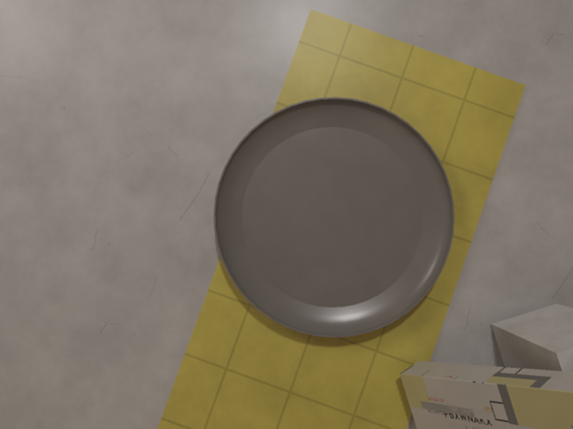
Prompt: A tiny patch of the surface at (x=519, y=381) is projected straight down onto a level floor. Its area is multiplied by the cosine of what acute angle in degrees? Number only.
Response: 90

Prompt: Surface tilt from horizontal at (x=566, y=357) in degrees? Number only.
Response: 0

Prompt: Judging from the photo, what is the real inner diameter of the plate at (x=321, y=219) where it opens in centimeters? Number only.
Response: 19.8

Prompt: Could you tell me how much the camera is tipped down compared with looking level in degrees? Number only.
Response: 88

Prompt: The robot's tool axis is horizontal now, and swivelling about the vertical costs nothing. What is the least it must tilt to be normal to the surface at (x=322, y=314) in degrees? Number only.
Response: 70

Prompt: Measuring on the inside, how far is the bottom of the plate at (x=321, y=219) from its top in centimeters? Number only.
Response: 1.4

